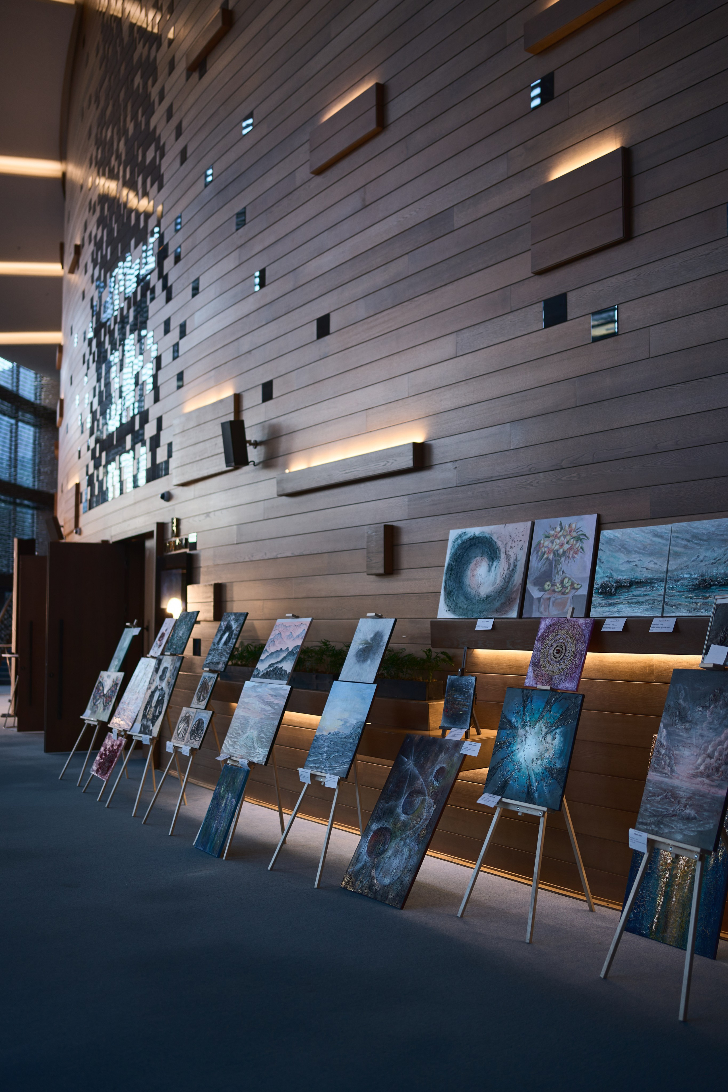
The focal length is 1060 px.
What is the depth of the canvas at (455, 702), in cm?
616.3
